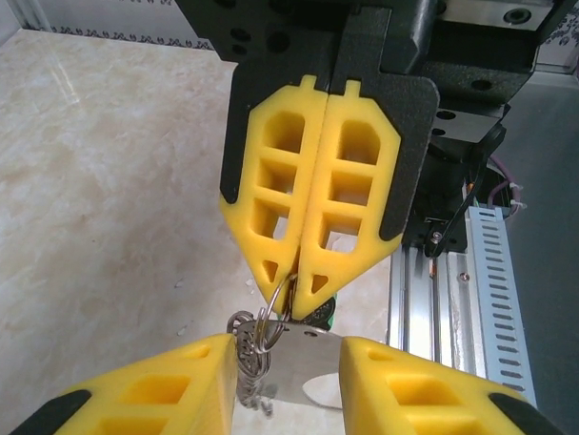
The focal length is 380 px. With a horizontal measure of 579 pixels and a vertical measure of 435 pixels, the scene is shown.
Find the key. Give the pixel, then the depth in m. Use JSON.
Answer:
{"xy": [307, 374], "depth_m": 0.130}

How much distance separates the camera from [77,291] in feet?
1.26

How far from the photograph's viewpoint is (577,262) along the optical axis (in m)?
0.41

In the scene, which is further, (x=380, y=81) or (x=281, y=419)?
(x=281, y=419)

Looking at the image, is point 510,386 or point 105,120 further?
point 105,120

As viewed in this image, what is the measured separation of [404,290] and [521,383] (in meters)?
0.13

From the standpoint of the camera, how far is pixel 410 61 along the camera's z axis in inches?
3.49

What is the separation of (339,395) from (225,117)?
1.311 ft

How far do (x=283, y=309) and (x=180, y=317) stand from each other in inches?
11.47

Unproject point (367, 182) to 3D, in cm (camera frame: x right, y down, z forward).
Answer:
(2.0, -0.9, 9.7)

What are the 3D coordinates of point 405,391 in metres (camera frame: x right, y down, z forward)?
(0.023, 0.034, 0.074)

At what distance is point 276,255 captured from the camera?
10.5 centimetres

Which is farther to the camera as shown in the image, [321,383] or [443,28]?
[321,383]

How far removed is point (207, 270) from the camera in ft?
1.31

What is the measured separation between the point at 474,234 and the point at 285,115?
39.7cm

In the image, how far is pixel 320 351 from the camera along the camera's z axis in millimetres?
118

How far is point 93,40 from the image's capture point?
0.68m

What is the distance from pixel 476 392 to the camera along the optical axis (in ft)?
0.21
